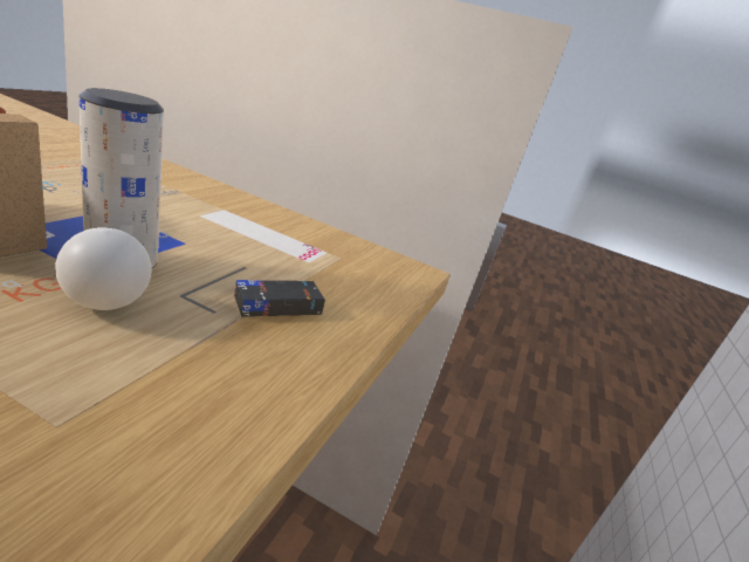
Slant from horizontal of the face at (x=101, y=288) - 89 deg
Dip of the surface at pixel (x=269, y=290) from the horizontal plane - 0 deg
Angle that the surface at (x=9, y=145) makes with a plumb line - 0 deg
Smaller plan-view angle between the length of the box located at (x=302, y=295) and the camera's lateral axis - 25 deg
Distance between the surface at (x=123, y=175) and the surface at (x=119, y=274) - 7.8 centimeters
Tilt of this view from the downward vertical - 65 deg
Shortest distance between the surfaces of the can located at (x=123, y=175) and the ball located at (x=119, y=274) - 1.0 centimeters
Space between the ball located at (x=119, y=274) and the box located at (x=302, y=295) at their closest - 6.4 centimeters
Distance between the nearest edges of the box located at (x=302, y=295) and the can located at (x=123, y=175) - 7.2 centimeters
